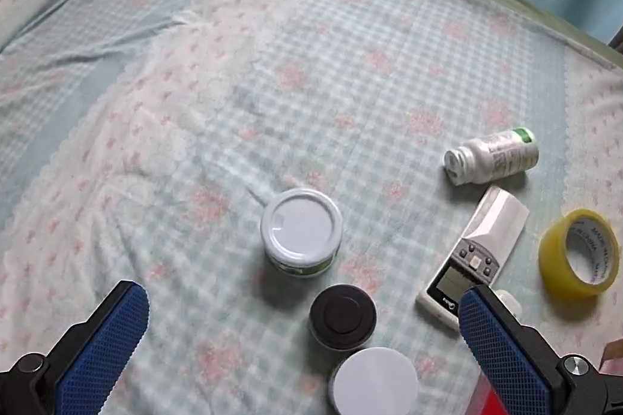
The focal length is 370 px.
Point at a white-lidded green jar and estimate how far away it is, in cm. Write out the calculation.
Position in the image: (302, 232)
Opposite edges: (260, 232), (342, 232)
Apparent size = 342 - 260 = 82 px
Physical size ≈ 6.7 cm
Depth = focal length × physical size / apparent size = 370 × 6.7 / 82 = 30.2 cm
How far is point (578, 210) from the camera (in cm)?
32.1
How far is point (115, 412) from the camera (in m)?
0.26
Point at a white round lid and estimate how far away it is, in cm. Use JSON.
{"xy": [372, 389], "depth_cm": 24.8}
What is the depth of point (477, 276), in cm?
31.6
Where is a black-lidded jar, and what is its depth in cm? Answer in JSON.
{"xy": [343, 316], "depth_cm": 27.4}
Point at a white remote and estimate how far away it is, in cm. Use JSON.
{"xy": [472, 256], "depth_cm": 32.6}
